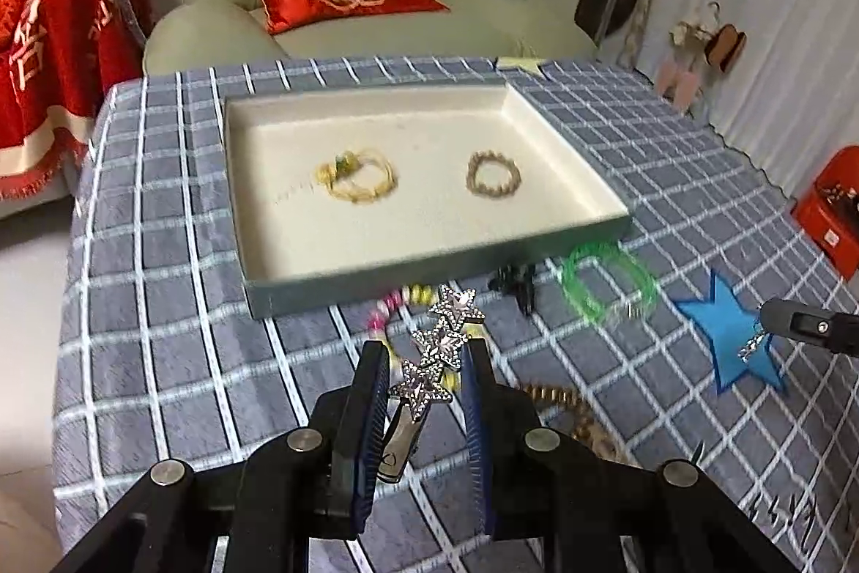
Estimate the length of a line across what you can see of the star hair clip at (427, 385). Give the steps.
Actual span ≈ 1.6 cm
Opposite edges: (402, 375), (452, 395)
Apparent span = √((452 − 402)² + (395 − 375)²) = 54 px
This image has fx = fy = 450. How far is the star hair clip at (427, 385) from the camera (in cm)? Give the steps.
Distance from the camera = focal length × actual span ÷ apparent span = 450 × 1.6 ÷ 54 = 13.3 cm
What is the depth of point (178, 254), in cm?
27.0
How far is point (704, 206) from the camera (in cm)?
43.1
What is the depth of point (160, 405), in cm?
19.9
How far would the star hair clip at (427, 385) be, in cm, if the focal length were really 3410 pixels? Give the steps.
Distance from the camera = focal length × actual span ÷ apparent span = 3410 × 1.6 ÷ 54 = 101.0 cm
